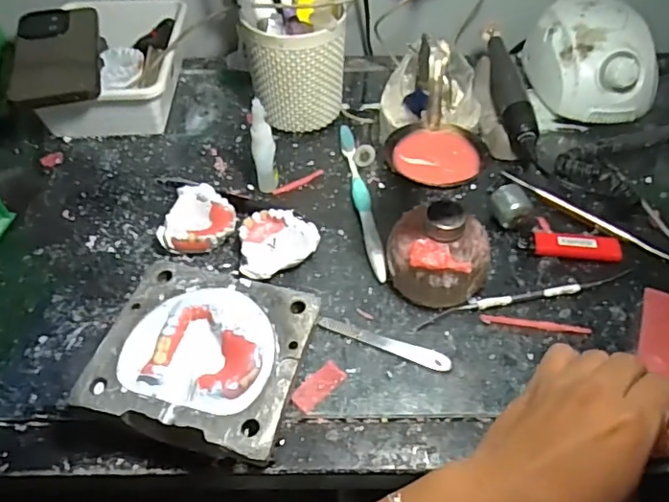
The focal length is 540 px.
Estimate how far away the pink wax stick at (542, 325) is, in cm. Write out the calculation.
Edges: (479, 317), (592, 331)
Physical span across the line of sight ≈ 8.5 cm
Span in pixels = √((592 − 479)² + (331 − 317)²) = 114 px
Depth = focal length × physical span / span in pixels = 540 × 8.5 / 114 = 40.3 cm
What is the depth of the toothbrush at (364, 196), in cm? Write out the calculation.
Edges: (342, 124), (383, 283)
Physical span across the line of sight ≈ 14.8 cm
Span in pixels = √((383 − 342)² + (283 − 124)²) = 164 px
Depth = focal length × physical span / span in pixels = 540 × 14.8 / 164 = 48.7 cm
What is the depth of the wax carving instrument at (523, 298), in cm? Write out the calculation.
Edges: (426, 320), (628, 273)
Physical span across the line of sight ≈ 16.1 cm
Span in pixels = √((628 − 426)² + (320 − 273)²) = 207 px
Depth = focal length × physical span / span in pixels = 540 × 16.1 / 207 = 42.0 cm
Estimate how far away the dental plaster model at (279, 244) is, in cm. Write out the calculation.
Edges: (239, 238), (320, 238)
Physical span across the line of sight ≈ 6.7 cm
Span in pixels = 320 − 239 = 81 px
Depth = focal length × physical span / span in pixels = 540 × 6.7 / 81 = 44.7 cm
